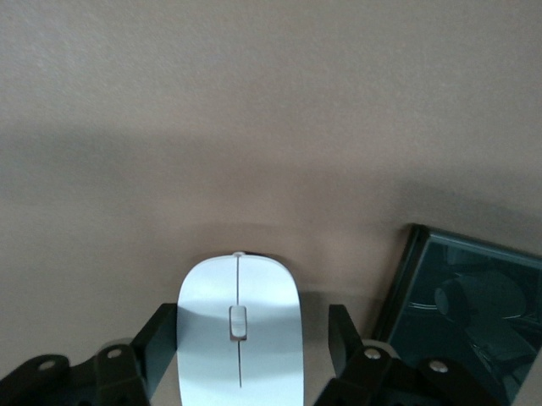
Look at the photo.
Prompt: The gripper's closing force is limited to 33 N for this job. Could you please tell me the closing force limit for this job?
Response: 33 N

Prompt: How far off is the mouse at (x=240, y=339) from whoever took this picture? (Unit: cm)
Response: 14.1 centimeters

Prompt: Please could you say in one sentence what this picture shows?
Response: The picture shows a white computer mouse between black gripper fingers on a plain surface, with a dark, glossy object partly visible to the right.

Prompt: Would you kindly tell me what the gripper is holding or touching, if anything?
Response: It seems to be at a white computer mouse

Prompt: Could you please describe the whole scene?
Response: A white computer mouse with a scroll wheel lies on a plain greyish-beige surface, between two black gripper fingers. At the lower right is part of a dark, glossy object with a black edge, showing faint reflections. Soft shadows fall across the otherwise bare surface.

